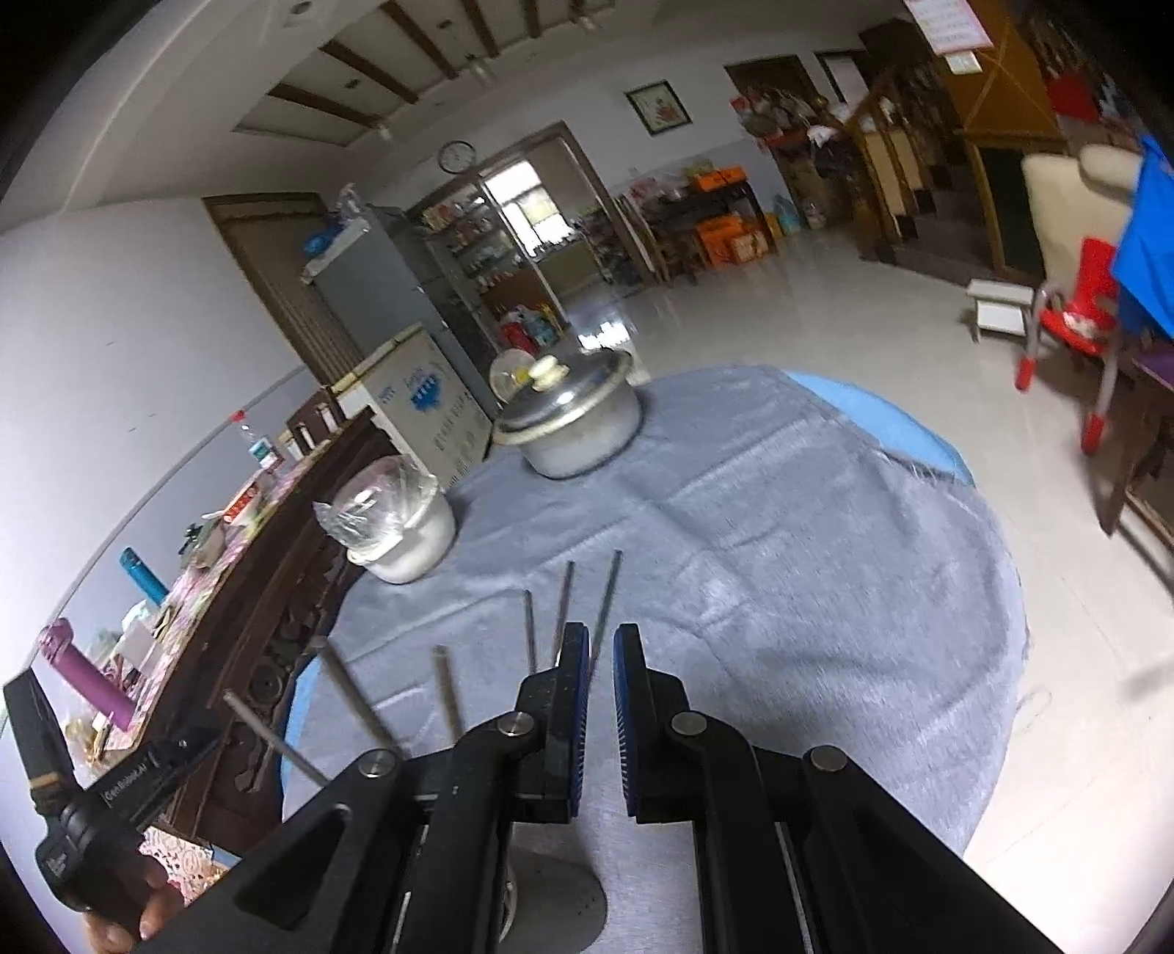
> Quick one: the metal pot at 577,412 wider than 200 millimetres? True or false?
false
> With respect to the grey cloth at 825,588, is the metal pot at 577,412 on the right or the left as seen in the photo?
left
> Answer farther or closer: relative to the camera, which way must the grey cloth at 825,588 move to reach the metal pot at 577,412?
farther
